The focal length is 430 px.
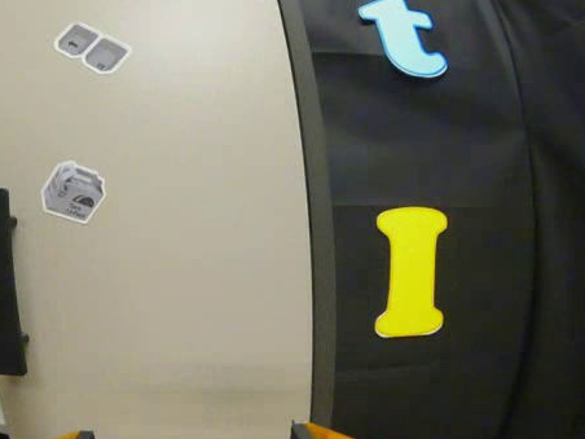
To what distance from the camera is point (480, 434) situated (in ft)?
2.938

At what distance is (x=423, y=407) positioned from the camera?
880 millimetres

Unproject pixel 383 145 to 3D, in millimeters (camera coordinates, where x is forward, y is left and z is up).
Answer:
(905, -211, 186)

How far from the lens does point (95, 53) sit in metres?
0.268

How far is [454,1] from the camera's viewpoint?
974 millimetres

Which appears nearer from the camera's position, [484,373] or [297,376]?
[297,376]

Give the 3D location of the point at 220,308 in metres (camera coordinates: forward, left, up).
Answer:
(0.276, 0.048, -0.070)

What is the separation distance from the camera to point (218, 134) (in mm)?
279

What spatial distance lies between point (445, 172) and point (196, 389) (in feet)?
2.677

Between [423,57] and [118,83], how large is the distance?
2.881 feet

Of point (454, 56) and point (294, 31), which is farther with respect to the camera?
point (454, 56)

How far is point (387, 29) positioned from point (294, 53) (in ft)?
2.601

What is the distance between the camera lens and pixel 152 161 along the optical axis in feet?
0.889

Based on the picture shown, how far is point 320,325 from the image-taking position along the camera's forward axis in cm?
28.7

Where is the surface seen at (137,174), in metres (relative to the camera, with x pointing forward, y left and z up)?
(0.269, 0.105, 0.037)

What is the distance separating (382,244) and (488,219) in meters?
0.288

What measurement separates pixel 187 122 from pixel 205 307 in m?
0.148

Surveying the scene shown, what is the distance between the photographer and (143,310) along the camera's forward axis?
268 millimetres

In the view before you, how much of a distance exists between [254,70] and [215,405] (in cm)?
28.2

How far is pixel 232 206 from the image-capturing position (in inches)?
10.99

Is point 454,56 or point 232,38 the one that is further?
point 454,56
